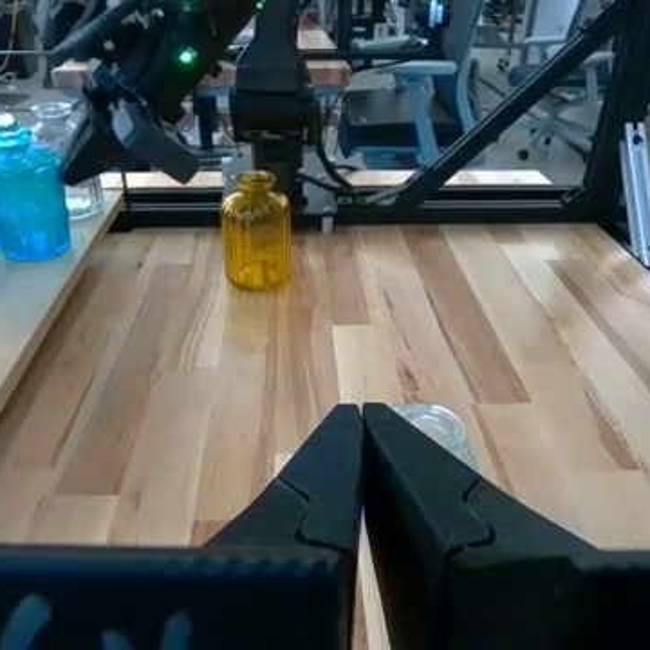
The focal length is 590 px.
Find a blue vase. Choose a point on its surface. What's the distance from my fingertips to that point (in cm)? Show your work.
Where the fingertips would meet: pixel (366, 432), depth ≈ 11.0 cm
Blue vase: pixel (17, 168), depth ≈ 44.0 cm
Ahead = object depth − fingertip depth = 44.0 − 11.0 = 33.0 cm
Right of the fingertips ≈ -23.4 cm
Down from the fingertips ≈ -14.1 cm
Total distance = √(ahead² + right² + down²) = √(33.0² + (-23.4)² + (-14.1)²) = 42.8 cm
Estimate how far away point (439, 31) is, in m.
1.600
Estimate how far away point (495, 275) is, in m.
0.561
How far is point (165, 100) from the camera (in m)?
0.404
